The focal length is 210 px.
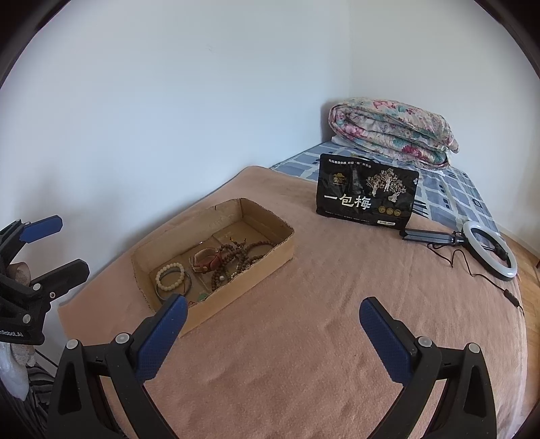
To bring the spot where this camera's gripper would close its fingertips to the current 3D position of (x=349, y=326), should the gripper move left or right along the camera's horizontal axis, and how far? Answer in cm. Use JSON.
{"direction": "right", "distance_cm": 11.3}

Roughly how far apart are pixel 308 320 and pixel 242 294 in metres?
0.113

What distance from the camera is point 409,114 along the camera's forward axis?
0.740 m

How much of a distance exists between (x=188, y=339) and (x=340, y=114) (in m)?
1.170

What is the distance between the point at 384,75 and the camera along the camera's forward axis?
0.975m

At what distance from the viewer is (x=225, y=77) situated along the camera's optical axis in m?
0.462

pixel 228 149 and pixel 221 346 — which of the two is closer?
pixel 221 346

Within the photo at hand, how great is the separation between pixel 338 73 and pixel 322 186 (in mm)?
1108

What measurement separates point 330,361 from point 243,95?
27.88 inches

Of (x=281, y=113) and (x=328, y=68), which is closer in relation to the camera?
(x=281, y=113)

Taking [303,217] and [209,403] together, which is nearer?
[209,403]

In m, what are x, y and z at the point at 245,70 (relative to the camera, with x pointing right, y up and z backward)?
(-0.082, 0.518, -0.500)

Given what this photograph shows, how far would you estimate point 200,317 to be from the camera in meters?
0.267

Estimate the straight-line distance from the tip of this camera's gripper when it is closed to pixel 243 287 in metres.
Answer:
0.187

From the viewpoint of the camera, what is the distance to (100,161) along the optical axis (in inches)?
11.81

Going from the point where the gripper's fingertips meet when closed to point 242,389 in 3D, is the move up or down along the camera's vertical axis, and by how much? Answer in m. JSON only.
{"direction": "down", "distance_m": 0.159}

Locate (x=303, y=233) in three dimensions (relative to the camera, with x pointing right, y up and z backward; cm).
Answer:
(6.8, 0.1, -44.1)

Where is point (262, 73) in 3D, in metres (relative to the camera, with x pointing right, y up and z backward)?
(-0.033, 0.556, -0.561)

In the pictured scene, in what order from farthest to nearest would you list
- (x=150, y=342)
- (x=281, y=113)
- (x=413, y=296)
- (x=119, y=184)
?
(x=281, y=113) > (x=119, y=184) > (x=413, y=296) > (x=150, y=342)

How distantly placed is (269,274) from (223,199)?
0.961ft

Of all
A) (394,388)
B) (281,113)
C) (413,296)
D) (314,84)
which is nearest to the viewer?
(394,388)

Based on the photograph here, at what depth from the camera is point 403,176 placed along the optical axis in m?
0.378

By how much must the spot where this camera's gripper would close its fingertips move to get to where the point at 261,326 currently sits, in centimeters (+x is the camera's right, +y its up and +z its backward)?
(-1.6, -9.6, -15.1)

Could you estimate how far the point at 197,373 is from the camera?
22.0cm

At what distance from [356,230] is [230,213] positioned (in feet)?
0.931

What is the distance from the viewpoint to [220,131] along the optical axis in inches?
21.42

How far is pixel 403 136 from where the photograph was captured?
32.72 inches
